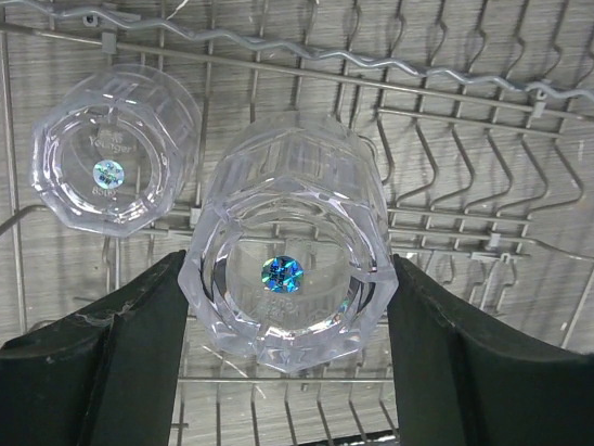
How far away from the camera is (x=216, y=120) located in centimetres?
27.7

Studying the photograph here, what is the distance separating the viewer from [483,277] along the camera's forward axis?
14.23 inches

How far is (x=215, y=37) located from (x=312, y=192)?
0.18m

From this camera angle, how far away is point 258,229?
130mm

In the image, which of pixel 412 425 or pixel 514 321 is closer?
pixel 412 425

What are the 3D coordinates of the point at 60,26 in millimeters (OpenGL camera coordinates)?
(-137, 114, -240)

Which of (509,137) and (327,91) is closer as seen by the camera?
(327,91)

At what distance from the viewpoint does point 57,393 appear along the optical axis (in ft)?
0.20

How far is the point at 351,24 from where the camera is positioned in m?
0.27

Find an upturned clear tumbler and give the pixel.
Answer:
(285,282)

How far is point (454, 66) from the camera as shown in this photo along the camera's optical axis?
289mm

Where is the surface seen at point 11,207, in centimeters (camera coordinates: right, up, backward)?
(-18.9, 1.0, -27.6)

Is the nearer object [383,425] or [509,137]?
[509,137]

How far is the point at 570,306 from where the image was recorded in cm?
39.3

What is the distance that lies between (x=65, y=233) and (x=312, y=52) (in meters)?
0.21

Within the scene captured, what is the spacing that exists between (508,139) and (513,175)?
3.0 centimetres

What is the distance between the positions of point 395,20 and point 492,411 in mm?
262

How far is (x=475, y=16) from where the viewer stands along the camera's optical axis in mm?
279
